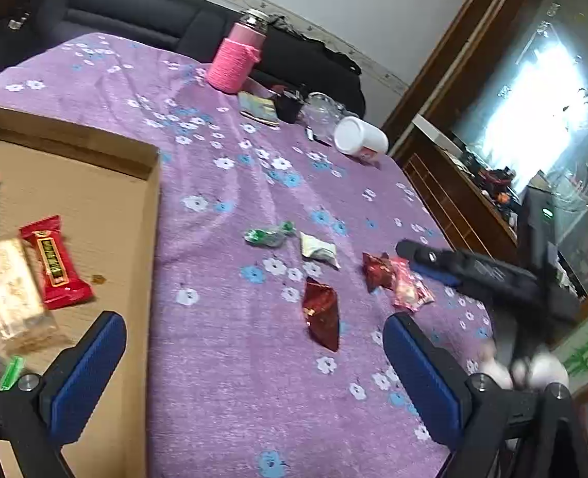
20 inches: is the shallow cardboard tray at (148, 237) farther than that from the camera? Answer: No
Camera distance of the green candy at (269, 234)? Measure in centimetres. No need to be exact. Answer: 33
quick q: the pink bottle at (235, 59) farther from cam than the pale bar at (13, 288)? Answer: Yes
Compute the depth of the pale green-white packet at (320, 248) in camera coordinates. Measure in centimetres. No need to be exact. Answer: 36
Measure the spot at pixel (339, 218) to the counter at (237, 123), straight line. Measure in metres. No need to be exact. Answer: 0.23
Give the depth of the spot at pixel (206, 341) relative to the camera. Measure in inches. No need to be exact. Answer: 9
